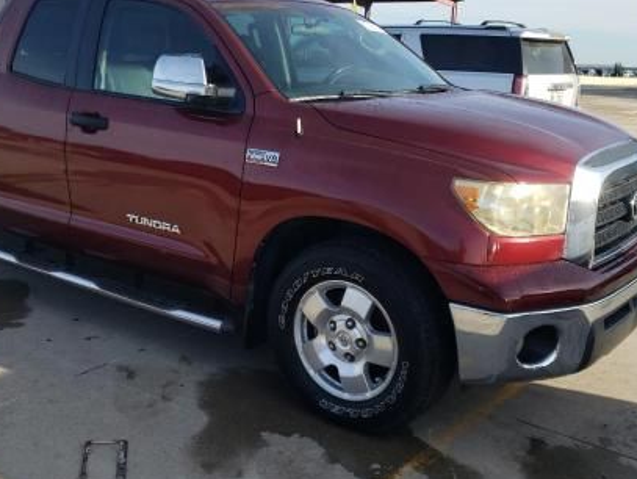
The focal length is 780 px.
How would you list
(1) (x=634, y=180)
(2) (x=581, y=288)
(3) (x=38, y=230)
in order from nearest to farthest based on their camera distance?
(2) (x=581, y=288) < (1) (x=634, y=180) < (3) (x=38, y=230)

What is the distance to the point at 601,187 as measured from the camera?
10.7ft

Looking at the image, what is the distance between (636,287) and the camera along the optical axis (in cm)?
349

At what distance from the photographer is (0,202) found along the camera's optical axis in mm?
4669

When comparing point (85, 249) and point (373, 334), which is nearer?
point (373, 334)

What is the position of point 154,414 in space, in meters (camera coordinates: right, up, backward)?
(-0.75, -0.80, -3.58)

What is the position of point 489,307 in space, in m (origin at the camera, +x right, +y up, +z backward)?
(0.64, -0.25, -3.04)

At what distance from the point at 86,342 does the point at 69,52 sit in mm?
1628

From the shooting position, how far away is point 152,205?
388cm

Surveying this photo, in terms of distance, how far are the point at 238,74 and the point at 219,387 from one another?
1536mm

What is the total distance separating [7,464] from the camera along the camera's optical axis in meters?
3.10

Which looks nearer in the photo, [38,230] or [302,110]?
[302,110]

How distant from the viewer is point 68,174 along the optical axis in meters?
4.21

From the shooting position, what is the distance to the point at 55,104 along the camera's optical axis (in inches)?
166

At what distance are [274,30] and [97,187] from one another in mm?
1246

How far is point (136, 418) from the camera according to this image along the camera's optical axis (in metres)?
3.52

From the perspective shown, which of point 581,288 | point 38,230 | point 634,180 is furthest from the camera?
point 38,230

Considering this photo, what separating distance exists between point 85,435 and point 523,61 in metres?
8.37

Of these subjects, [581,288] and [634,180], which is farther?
[634,180]

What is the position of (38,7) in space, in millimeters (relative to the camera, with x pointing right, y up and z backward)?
(-1684, 1398, -4536)

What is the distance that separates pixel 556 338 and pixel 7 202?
127 inches

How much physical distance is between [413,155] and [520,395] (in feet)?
5.21

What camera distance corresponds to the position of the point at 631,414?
3.91 meters
